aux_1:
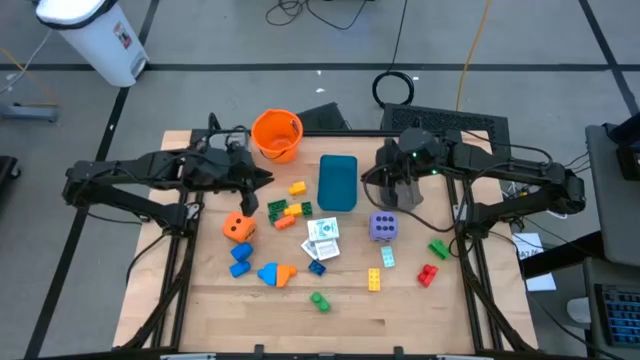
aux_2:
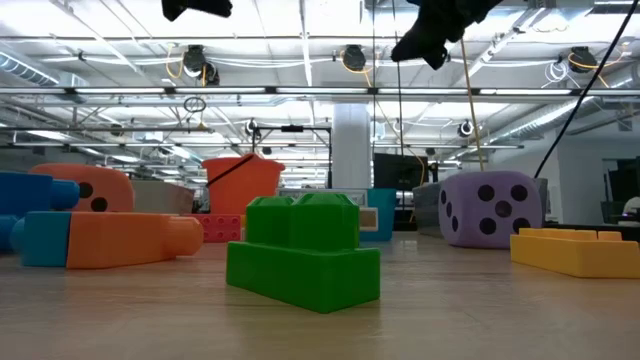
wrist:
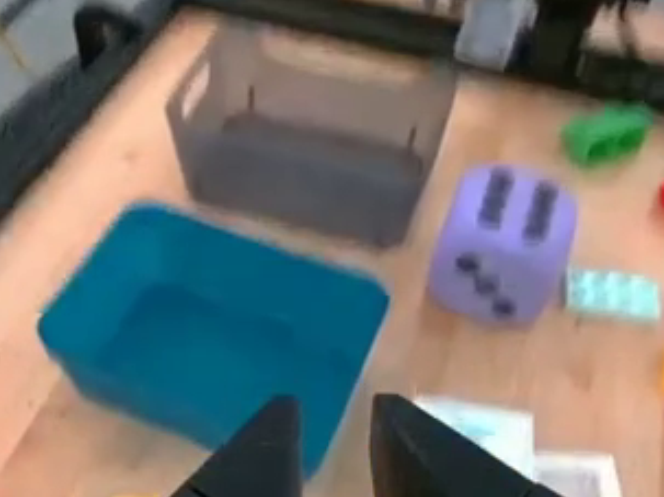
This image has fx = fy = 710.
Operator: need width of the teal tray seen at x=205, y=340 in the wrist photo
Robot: approx. 5 in
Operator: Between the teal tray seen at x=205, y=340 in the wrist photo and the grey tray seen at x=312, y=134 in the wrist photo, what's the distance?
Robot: approx. 9 in
